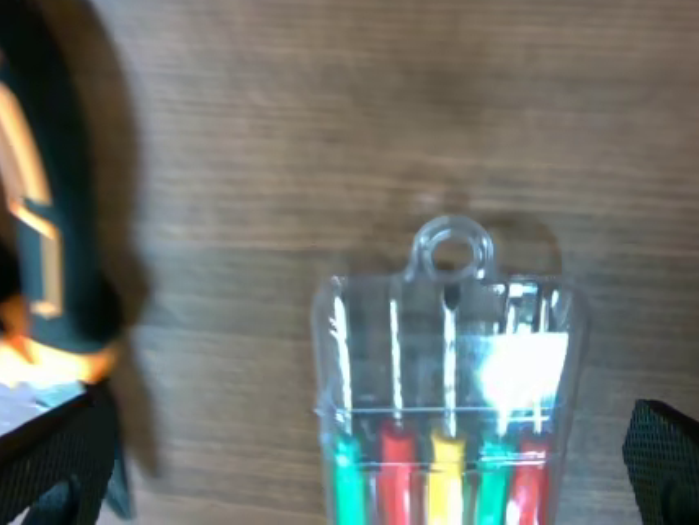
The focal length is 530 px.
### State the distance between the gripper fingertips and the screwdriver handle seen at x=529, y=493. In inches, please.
About 4.5 inches.

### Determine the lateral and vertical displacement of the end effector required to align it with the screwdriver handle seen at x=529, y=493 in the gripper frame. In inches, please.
Right by 2.1 inches, down by 3.4 inches.

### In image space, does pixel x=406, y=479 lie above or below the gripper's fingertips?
Below.

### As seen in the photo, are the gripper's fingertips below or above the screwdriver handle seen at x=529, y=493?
Above.

